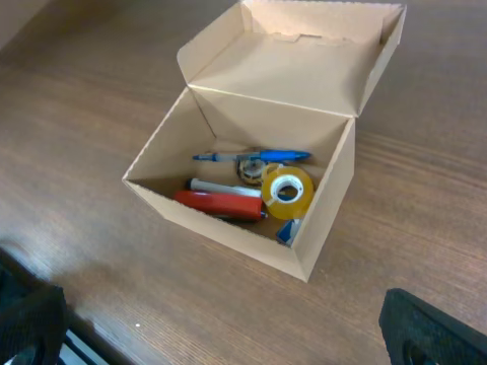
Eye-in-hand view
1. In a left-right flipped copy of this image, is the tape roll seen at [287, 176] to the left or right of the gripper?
left
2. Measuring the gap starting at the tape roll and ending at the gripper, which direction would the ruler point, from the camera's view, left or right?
left
